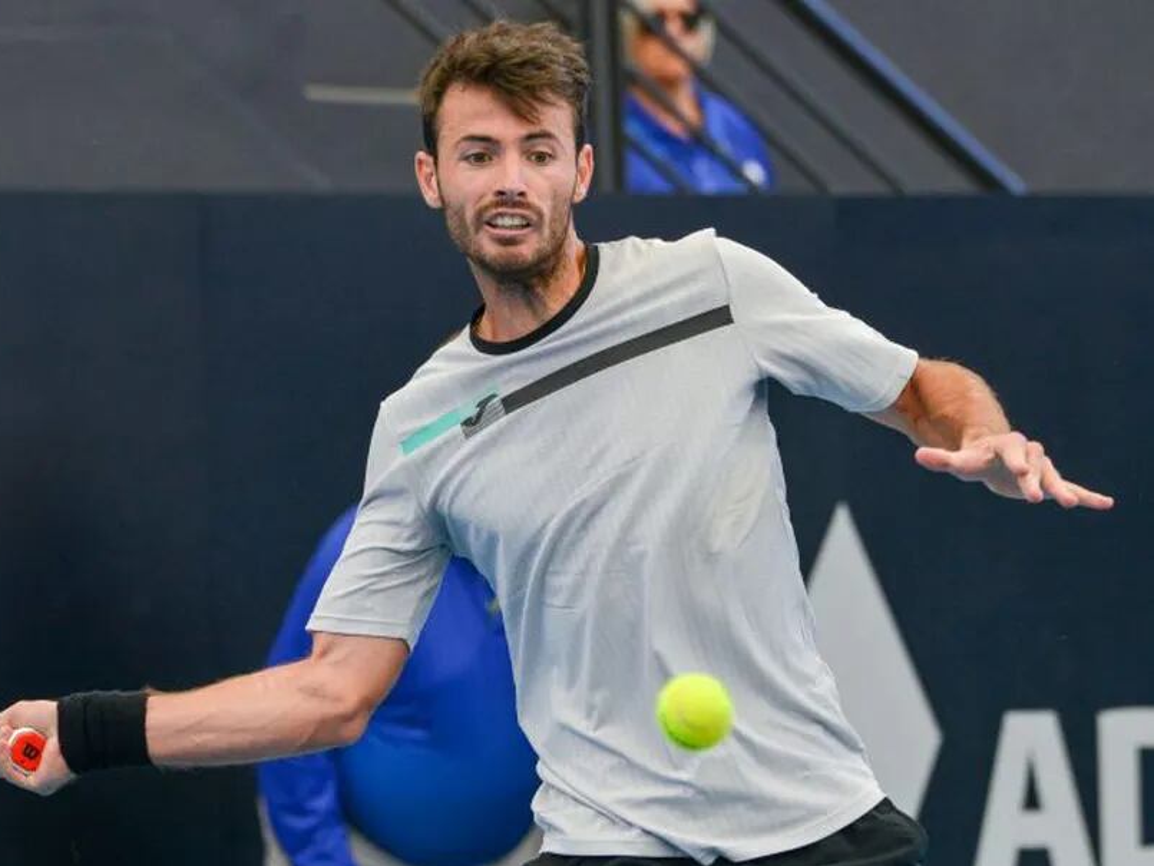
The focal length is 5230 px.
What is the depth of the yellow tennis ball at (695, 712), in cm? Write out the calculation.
Edges: (655, 712), (734, 712)
Actual size ≈ 10.3 cm
Size in pixels = 734 − 655 = 79 px
Depth = focal length × actual size / size in pixels = 5230 × 10.3 / 79 = 681.9 cm
